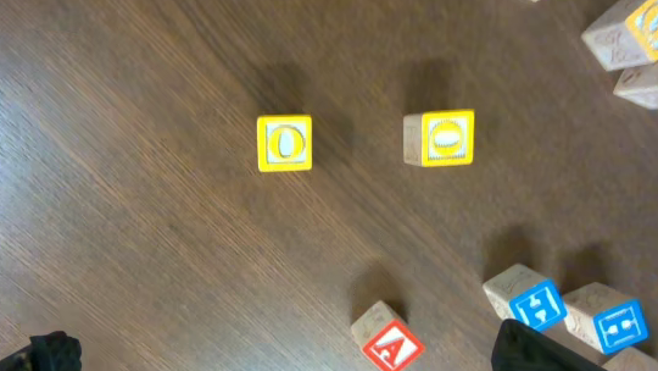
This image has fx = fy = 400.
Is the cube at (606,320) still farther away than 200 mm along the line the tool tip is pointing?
No.

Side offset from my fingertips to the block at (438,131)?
Right by 93 mm.

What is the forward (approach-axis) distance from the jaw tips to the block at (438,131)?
151 mm.

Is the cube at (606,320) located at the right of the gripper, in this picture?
Yes.

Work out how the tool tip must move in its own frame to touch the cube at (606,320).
Right by 212 mm; down by 99 mm; forward by 123 mm.

